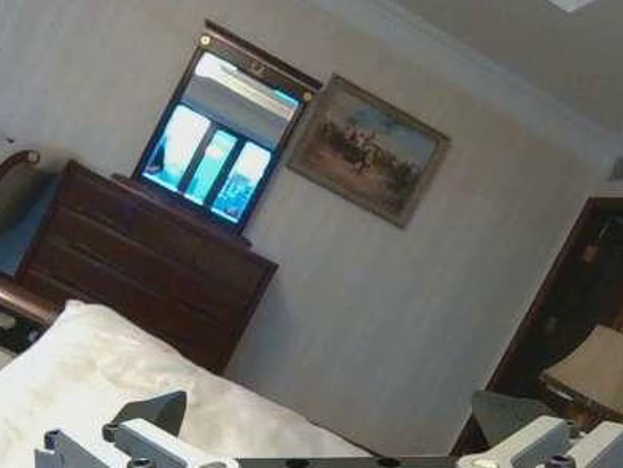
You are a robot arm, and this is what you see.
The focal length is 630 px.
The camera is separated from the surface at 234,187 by 3.59 m.
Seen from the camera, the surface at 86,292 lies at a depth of 3.08 m.
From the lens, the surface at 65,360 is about 1.26 m away.
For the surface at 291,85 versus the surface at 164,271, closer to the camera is the surface at 164,271.
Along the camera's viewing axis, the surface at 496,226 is 3.85 m out.
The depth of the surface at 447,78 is 3.76 m.
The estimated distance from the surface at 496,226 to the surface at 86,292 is 2.39 m.
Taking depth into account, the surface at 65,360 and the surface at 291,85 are 2.60 m apart.
